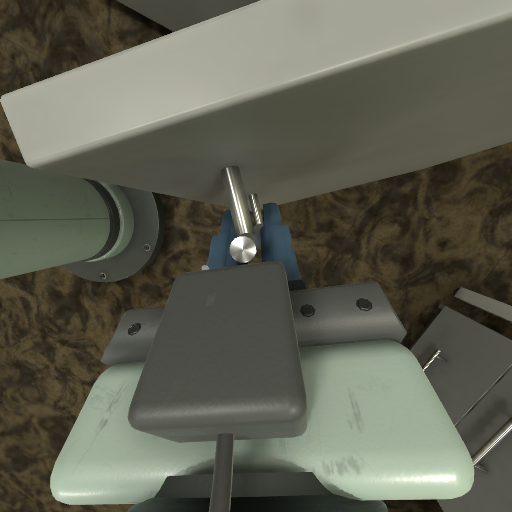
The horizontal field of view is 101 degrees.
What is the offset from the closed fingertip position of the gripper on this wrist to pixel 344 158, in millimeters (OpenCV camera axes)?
(65, -45, -7)

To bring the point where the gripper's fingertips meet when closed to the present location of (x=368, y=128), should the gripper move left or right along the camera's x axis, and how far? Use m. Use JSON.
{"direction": "right", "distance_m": 0.052}

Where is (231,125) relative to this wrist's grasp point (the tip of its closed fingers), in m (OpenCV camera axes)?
(-0.005, -0.011, -0.098)

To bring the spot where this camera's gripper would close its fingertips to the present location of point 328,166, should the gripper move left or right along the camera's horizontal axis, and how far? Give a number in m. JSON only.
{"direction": "right", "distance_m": 0.060}

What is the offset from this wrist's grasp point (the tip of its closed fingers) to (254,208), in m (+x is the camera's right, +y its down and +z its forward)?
(0.000, -0.026, 0.070)

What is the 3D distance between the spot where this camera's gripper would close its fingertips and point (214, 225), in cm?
63.3

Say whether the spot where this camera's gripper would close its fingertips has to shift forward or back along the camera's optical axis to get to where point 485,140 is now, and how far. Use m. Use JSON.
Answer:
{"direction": "forward", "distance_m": 0.101}

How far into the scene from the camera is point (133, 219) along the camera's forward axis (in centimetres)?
73.4

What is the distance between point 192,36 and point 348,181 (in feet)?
1.296

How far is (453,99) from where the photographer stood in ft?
0.269

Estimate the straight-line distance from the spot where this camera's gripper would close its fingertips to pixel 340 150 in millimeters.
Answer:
72

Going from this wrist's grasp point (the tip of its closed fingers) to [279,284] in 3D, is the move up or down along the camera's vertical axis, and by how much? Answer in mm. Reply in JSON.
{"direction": "down", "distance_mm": 32}

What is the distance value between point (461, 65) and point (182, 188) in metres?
0.117

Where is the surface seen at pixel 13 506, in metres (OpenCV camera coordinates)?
(-1.325, 1.369, 1.139)

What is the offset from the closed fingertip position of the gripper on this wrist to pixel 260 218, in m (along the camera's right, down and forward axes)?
(0.007, -0.016, 0.072)

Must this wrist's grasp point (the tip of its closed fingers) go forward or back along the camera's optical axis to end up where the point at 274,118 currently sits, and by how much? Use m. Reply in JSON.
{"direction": "back", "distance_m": 0.095}

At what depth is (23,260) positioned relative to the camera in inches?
17.61

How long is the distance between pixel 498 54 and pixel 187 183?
11.7 centimetres

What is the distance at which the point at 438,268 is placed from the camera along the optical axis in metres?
0.737

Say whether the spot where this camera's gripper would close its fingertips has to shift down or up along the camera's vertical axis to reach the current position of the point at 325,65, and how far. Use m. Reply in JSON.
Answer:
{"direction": "up", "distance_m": 0.016}
